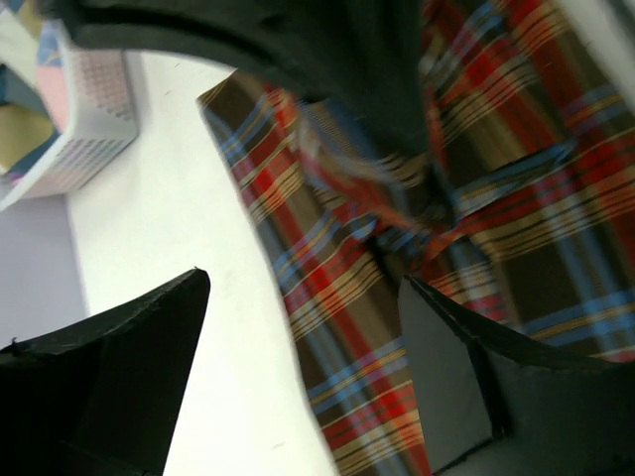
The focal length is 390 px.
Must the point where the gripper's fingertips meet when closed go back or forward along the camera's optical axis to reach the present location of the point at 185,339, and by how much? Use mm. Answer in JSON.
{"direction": "back", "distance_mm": 22}

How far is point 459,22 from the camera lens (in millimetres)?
278

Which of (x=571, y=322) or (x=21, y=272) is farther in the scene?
(x=21, y=272)

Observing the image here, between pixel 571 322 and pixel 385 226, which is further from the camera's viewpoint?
pixel 385 226

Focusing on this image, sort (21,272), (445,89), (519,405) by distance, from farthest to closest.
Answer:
(21,272) → (445,89) → (519,405)

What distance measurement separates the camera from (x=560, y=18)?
0.242 metres

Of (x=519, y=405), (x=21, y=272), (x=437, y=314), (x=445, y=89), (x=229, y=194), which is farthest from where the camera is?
(x=21, y=272)

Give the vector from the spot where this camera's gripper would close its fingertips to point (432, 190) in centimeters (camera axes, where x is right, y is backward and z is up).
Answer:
(6.0, -3.3, 4.0)

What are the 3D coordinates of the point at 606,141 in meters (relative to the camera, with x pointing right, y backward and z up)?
(0.174, -0.231, 0.060)

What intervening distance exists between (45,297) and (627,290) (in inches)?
26.67

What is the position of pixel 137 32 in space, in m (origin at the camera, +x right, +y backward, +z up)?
(-0.047, -0.100, 0.054)

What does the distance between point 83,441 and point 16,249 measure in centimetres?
62.8

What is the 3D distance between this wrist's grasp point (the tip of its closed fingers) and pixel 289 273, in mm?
212

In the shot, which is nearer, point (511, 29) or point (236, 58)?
point (236, 58)

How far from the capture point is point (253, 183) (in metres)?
0.392

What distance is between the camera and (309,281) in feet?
1.142

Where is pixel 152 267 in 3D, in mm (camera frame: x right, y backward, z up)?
(-215, -506, -33)

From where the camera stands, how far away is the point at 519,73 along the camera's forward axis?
246 mm

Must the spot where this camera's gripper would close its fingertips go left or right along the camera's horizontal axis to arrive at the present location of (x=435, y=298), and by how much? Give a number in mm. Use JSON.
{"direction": "right", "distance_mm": 41}

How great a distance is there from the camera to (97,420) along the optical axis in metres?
0.078

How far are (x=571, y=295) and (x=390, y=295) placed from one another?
120 mm

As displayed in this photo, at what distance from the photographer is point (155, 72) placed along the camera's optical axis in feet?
1.673

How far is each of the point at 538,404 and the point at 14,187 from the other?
691 millimetres

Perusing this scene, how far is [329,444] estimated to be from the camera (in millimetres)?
328

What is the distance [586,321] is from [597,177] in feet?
0.295

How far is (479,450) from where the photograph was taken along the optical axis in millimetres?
77

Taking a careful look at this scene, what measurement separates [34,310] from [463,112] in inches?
23.89
